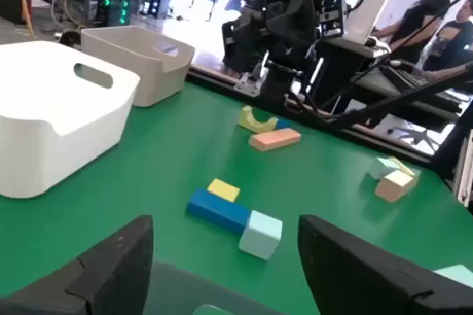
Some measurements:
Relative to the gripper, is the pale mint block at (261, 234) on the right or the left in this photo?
right
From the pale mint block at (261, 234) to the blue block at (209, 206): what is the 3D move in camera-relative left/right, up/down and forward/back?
left by 45 mm, up by 22 mm, forward by 34 mm
